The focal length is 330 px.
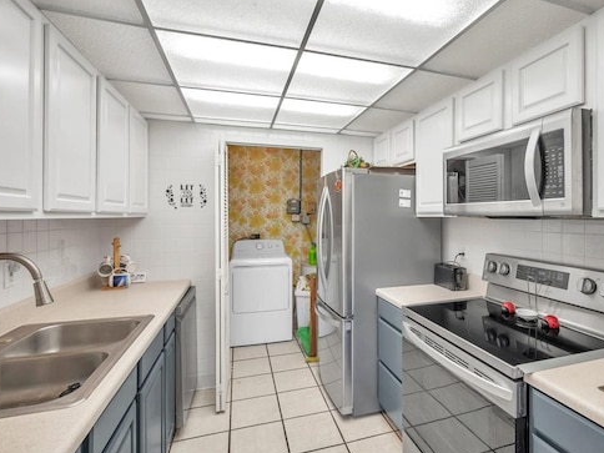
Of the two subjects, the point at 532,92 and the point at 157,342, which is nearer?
the point at 532,92

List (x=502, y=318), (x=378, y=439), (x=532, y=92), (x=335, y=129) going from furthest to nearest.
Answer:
(x=335, y=129) → (x=378, y=439) → (x=502, y=318) → (x=532, y=92)

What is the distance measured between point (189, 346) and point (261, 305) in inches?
47.4

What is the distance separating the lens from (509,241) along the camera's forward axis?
6.17 feet

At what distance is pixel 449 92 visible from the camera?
1.91 meters

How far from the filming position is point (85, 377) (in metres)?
1.44

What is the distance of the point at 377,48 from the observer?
1.47 m

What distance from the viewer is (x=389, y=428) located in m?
2.17

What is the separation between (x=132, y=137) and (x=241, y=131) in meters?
0.84

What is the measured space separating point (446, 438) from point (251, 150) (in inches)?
136

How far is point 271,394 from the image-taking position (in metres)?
2.68

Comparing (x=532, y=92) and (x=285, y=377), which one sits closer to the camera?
(x=532, y=92)

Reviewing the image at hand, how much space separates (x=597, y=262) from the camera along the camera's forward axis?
138cm

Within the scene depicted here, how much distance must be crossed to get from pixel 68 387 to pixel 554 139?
2.12 metres

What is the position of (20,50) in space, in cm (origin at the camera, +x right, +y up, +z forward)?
(-94, 60, 121)

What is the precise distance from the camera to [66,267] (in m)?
2.26

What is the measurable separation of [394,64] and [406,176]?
2.87 ft

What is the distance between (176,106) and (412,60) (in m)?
1.71

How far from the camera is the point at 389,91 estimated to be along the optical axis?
1966mm

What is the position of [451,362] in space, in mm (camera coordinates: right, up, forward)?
(669, -604, 1407)

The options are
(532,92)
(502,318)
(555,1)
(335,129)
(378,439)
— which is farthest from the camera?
(335,129)

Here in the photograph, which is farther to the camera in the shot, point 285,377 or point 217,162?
point 285,377

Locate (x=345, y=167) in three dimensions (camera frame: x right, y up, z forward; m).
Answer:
(0.31, 0.41, 2.23)
